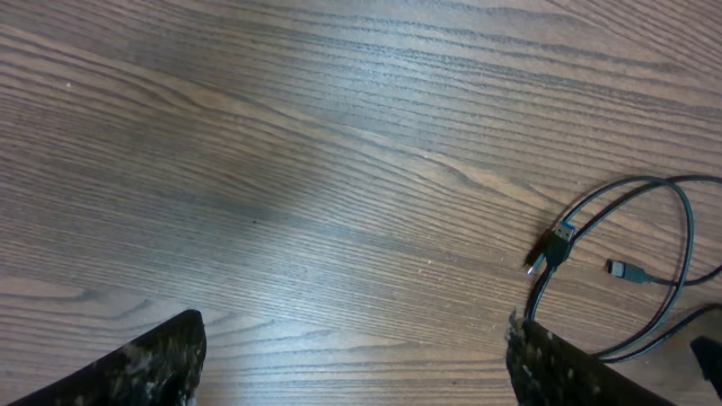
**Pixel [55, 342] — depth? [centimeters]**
Pixel [55, 342] sits about 27.0 centimeters away.

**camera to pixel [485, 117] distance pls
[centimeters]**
26.9 centimeters, roughly.

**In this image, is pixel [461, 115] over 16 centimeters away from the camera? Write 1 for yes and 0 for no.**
1

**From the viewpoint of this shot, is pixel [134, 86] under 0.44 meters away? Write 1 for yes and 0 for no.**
1

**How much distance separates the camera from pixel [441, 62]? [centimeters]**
About 25.1 centimeters from the camera.

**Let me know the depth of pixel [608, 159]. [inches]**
11.7 inches, roughly.

